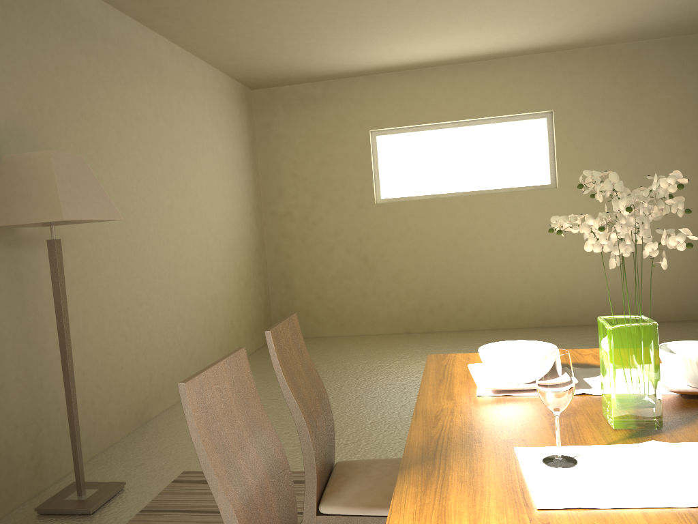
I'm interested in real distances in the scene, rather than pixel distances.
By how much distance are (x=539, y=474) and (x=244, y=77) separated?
19.9ft

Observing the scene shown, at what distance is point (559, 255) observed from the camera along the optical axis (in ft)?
21.9

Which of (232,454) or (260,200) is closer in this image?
(232,454)

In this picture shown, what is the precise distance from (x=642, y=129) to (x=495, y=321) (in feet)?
8.43

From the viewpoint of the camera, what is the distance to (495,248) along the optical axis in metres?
6.79

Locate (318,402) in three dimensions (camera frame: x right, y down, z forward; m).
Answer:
(-0.10, 0.47, 2.04)

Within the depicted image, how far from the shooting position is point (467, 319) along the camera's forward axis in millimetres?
6908

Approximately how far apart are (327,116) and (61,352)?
183 inches

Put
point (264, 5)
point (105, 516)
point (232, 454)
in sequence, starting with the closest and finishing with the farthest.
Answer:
point (232, 454), point (105, 516), point (264, 5)

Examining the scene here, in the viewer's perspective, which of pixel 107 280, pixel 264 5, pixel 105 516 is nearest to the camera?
pixel 105 516

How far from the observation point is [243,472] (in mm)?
1356

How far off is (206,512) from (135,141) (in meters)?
2.79

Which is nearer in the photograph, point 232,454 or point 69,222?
point 232,454

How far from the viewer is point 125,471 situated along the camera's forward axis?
3504 mm

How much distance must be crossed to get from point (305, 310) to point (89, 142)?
12.4 ft

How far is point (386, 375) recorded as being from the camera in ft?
17.1

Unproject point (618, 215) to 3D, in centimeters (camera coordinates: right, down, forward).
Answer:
(60, -10, 135)

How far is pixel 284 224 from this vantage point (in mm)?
7218

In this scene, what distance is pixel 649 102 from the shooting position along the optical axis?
6.39 metres

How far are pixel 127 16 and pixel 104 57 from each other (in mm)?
531

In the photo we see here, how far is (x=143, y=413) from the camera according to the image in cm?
436

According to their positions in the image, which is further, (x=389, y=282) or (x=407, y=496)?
(x=389, y=282)

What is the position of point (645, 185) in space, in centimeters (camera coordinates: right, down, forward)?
(317, -81, 646)
